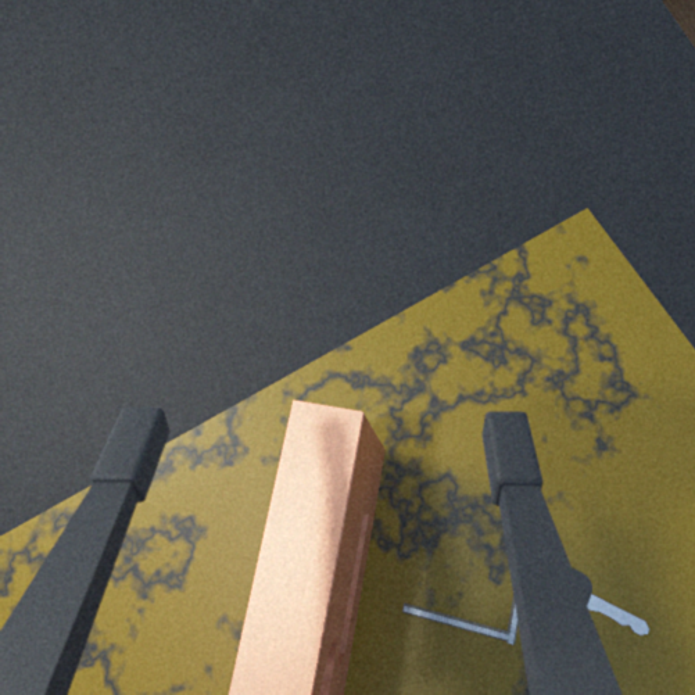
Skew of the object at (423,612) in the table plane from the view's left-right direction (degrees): 15
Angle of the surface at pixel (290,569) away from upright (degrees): 90
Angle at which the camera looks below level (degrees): 74
